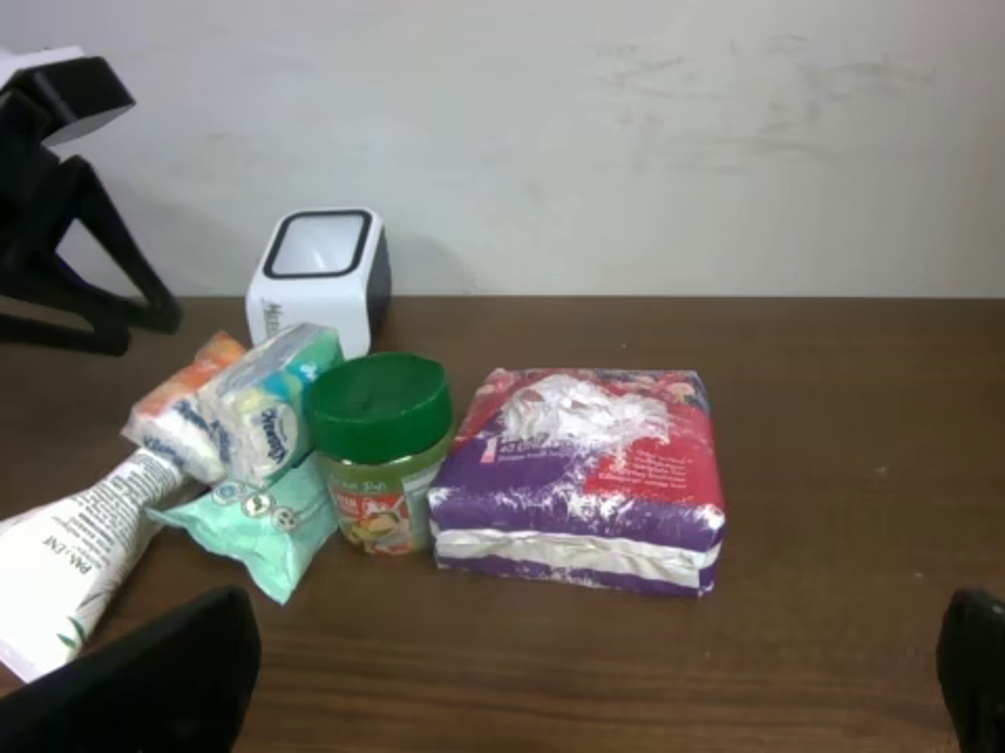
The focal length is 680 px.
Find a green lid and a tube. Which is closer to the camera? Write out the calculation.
Green lid: pixel (375, 406), depth ≈ 30.9 cm
Tube: pixel (26, 576), depth ≈ 27.7 cm
Depths: 27.7 < 30.9
Answer: tube
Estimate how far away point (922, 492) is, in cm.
37.9
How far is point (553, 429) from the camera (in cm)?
31.9
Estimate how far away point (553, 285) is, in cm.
63.4
